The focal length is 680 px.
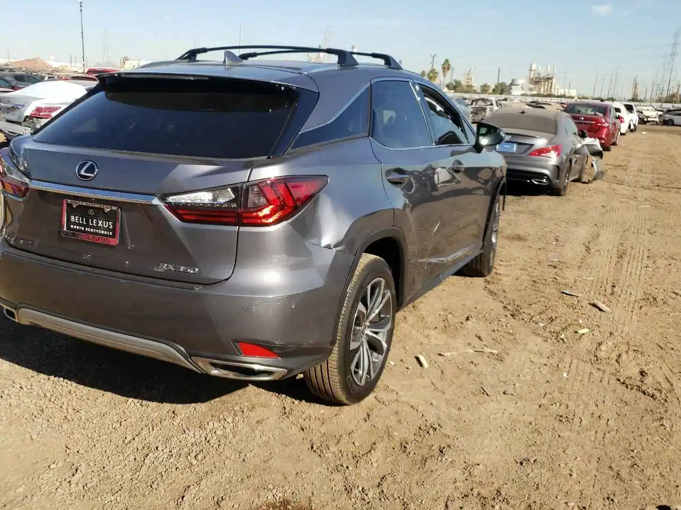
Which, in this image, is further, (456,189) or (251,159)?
(456,189)

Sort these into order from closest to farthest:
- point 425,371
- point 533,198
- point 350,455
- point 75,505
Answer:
point 75,505, point 350,455, point 425,371, point 533,198

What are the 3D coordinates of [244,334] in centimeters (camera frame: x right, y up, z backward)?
(-42, -35, -297)

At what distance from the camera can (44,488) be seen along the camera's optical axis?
290 centimetres

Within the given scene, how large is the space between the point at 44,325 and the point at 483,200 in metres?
3.66

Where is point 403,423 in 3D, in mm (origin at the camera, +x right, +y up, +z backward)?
(338, -917, -3731)

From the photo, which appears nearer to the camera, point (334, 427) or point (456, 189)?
point (334, 427)

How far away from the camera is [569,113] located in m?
24.4

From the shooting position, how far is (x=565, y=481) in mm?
3273

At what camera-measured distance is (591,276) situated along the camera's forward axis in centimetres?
699

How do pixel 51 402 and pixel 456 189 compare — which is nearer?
pixel 51 402

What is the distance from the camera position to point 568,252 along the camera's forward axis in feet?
26.3

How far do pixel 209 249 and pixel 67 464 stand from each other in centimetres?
122

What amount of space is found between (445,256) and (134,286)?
2547 mm

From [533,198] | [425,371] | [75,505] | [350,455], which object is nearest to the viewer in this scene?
[75,505]

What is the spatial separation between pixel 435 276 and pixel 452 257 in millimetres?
377

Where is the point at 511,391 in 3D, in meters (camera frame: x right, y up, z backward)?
(1.04, -0.83, -4.24)

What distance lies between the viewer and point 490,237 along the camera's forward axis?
6285 mm

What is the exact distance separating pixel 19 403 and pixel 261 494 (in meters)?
1.52

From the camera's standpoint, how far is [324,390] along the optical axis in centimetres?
363

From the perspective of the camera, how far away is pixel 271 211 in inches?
115

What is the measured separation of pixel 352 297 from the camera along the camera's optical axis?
342cm

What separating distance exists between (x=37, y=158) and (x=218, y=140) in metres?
0.94
